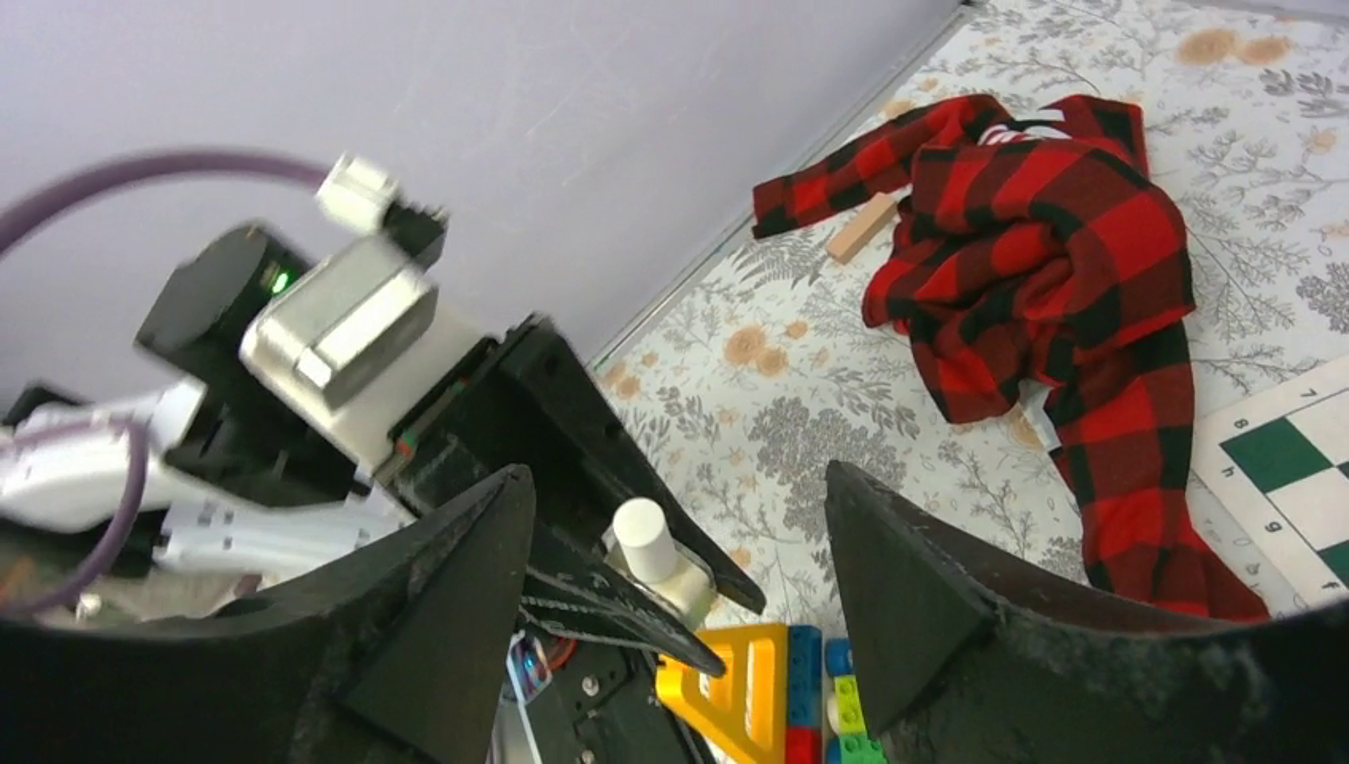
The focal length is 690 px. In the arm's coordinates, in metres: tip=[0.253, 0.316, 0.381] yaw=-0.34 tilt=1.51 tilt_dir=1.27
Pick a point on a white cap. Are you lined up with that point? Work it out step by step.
White cap: pixel (643, 540)
Spot straight below the gripper: (1024, 729)
Gap right in the picture ≈ -0.041 m
Gap up in the picture ≈ 0.011 m
Picture right, in the arm's axes = (cos(yaw), sin(yaw)) = (cos(-0.34), sin(-0.34)) = (0.943, -0.333)
Picture up, in the arm's axes = (-sin(yaw), cos(yaw)) = (0.333, 0.943)
Move = gap right * picture right + gap up * picture up = -0.041 * (0.943, -0.333) + 0.011 * (0.333, 0.943) = (-0.035, 0.024) m
New position = tip + move = (0.253, 0.316) + (-0.035, 0.024) = (0.218, 0.340) m
Distance to move = sqrt((-0.035)^2 + 0.024^2) = 0.042 m
Lined up (within 0.02 m)? 0.042 >= 0.02, so no
